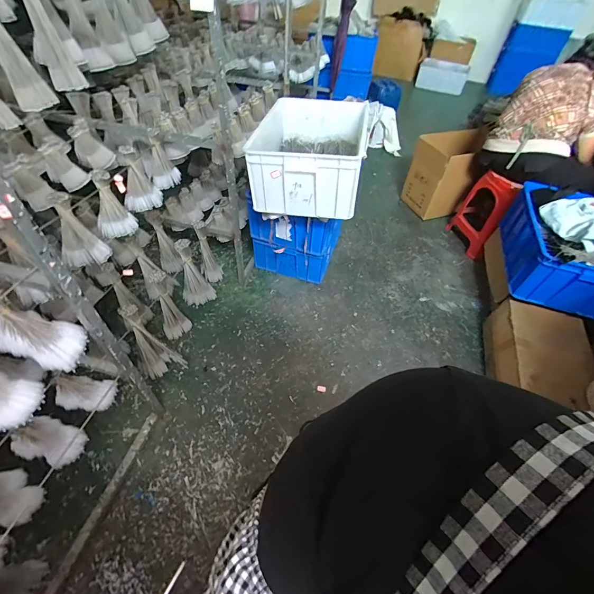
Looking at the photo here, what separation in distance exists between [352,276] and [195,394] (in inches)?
39.42

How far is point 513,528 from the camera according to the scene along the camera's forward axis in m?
0.13

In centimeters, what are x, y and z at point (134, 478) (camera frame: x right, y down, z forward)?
(-54.5, 60.7, 104.8)

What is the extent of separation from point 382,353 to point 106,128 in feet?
5.11

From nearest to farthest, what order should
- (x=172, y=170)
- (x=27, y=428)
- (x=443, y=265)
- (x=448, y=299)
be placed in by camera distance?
(x=27, y=428)
(x=172, y=170)
(x=448, y=299)
(x=443, y=265)

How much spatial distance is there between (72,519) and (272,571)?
1116mm

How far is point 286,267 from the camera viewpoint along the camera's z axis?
1.65 m

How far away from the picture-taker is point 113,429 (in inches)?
45.62

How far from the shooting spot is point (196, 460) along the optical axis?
3.653ft

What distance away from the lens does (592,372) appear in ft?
3.62

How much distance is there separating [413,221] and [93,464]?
212.9 cm

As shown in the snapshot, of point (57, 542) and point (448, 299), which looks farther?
point (448, 299)

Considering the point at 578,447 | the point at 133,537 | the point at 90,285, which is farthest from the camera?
the point at 90,285

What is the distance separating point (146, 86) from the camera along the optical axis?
145.0 cm

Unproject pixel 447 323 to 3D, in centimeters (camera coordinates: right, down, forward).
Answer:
(75.8, 13.1, 156.8)

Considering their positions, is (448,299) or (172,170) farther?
(448,299)

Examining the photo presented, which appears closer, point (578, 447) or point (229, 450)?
point (578, 447)

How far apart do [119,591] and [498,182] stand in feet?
7.31

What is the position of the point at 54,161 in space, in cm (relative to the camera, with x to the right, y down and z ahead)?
(-80.1, -44.6, 103.2)

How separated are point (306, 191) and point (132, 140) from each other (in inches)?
32.80

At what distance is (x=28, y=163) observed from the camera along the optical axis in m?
0.94

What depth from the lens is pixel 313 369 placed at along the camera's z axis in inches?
54.11

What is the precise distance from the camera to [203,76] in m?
1.64
